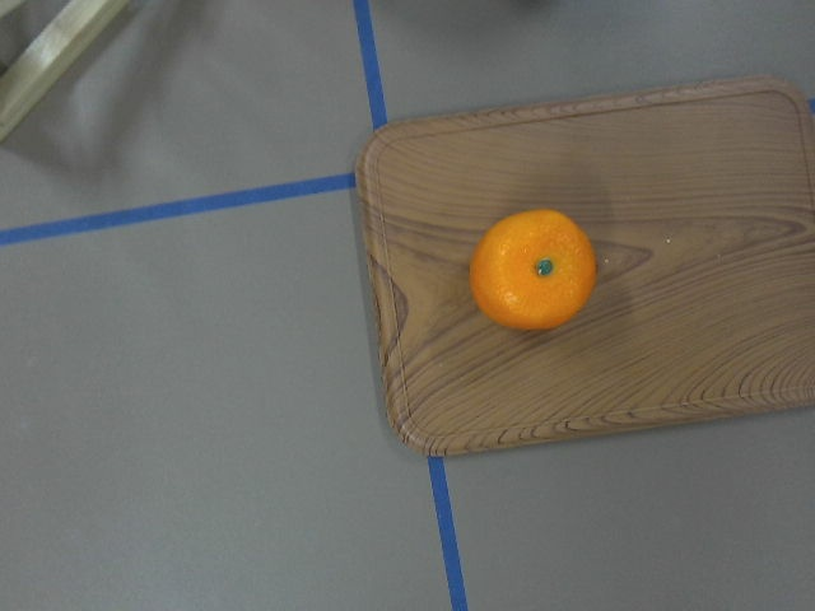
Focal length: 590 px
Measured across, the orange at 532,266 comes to 7.1cm.
